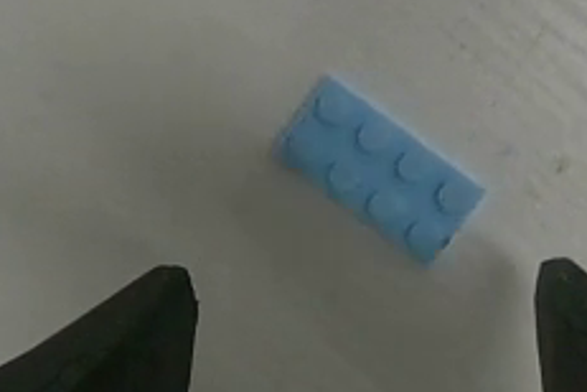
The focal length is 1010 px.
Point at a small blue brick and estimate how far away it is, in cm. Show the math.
Pixel: (346, 146)
Edges: (297, 111), (459, 230)
Apparent size = √((459 - 297)² + (230 - 111)²) = 201 px
Actual size ≈ 3.2 cm
Depth = focal length × actual size / apparent size = 1010 × 3.2 / 201 = 16.1 cm
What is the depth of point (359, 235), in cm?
16.4
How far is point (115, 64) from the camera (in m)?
0.164
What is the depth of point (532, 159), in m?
0.163
